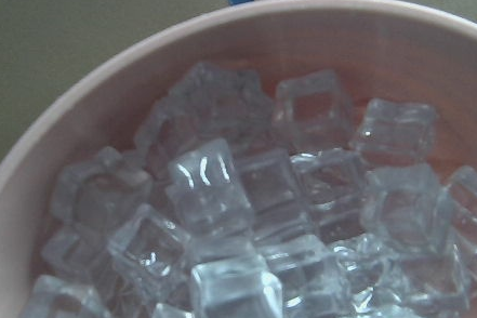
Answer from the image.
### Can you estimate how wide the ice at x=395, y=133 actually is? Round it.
About 3 cm.

